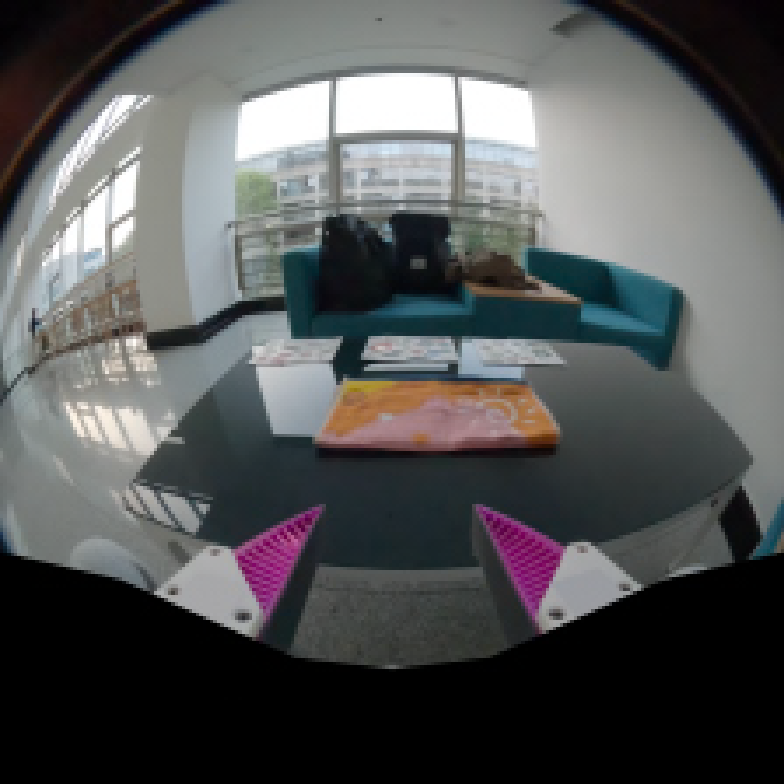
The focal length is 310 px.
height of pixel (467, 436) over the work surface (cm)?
1.7
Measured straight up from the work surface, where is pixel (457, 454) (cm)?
0.0
